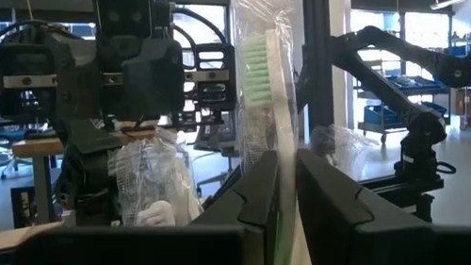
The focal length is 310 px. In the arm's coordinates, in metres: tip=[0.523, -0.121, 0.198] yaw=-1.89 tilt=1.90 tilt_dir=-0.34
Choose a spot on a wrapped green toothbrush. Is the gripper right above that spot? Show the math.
Wrapped green toothbrush: at (264, 93)
Going straight down, the gripper lands at: (289, 157)
Error right in the picture ≈ -0.008 m
Error up in the picture ≈ 0.010 m
Picture right, in the arm's axes = (cos(yaw), sin(yaw)) = (cos(-1.89), sin(-1.89)) = (-0.314, -0.949)
Picture up, in the arm's axes = (-sin(yaw), cos(yaw)) = (0.949, -0.314)
Move = error right × picture right + error up × picture up = -0.008 × (-0.314, -0.949) + 0.010 × (0.949, -0.314) = (0.012, 0.004) m
New position = tip + move = (0.523, -0.121) + (0.012, 0.004) = (0.535, -0.117) m
Distance to move = √(0.012² + 0.004²) = 0.013 m
Lined up (within 0.02 m)? 0.013 < 0.02, so yes
